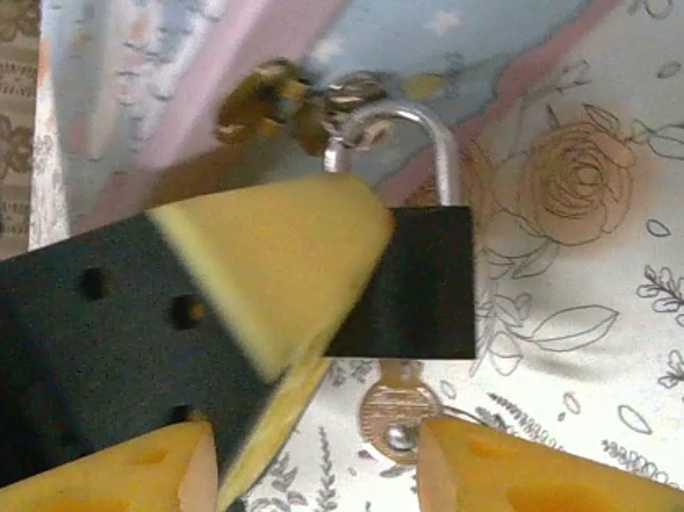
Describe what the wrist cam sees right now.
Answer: A black padlock with a silver shackle and a key in it is in the middle of the view, near some gold-coloured metal hardware. Yellow gripper parts and a dark plate cover much of the left and bottom. Behind it are a pastel pink and blue area and a white floral print with line-drawn flowers and leaves.
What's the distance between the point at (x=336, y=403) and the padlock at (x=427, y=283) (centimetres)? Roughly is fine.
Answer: 9
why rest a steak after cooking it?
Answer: so it holds its juices when cut
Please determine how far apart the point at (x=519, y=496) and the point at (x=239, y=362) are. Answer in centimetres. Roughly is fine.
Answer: 5
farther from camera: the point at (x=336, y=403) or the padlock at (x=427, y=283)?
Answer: point at (x=336, y=403)
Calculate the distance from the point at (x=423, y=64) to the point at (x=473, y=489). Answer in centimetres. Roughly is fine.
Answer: 8
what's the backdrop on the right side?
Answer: white floral-print surface
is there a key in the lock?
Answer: Yes, a key is sticking out of the bottom of the black lock.
